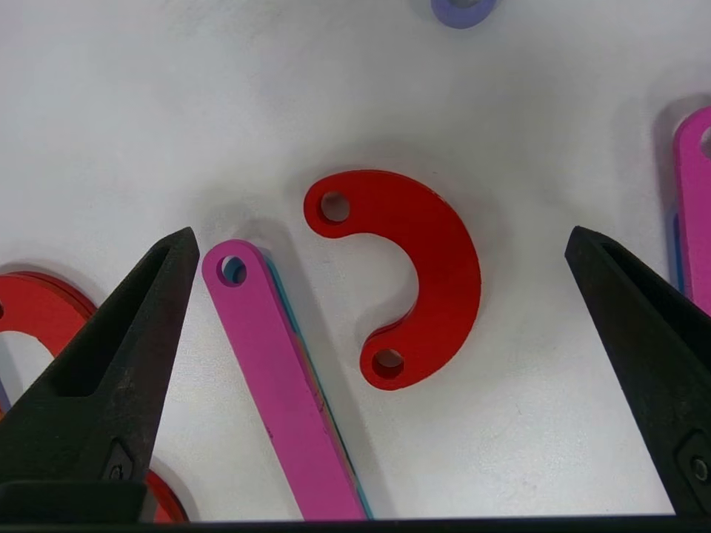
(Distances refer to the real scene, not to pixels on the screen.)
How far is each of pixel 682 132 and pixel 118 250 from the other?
17.0 cm

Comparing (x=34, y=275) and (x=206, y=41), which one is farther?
(x=34, y=275)

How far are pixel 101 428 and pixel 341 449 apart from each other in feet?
0.342

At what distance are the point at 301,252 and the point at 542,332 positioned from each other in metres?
0.079

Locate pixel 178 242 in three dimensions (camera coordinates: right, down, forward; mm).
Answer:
(-41, -6, 109)

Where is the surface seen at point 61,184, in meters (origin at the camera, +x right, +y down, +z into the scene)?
(-0.099, -0.028, 0.159)

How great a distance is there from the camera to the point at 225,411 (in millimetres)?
168

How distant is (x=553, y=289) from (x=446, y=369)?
41mm

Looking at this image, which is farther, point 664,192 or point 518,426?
point 518,426

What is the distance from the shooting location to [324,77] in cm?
14.0

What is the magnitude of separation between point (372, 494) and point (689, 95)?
156 mm

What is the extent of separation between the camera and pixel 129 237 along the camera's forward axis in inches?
6.26

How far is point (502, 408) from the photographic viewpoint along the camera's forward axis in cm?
15.4

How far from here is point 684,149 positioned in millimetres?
121

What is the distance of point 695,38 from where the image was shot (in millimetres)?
125

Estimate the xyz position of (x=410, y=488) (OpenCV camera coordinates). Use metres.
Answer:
(0.019, 0.076, 0.164)

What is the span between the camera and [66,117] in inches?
6.05

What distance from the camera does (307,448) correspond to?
6.10 inches

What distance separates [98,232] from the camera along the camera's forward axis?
0.526ft

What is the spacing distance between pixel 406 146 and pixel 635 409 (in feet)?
0.290
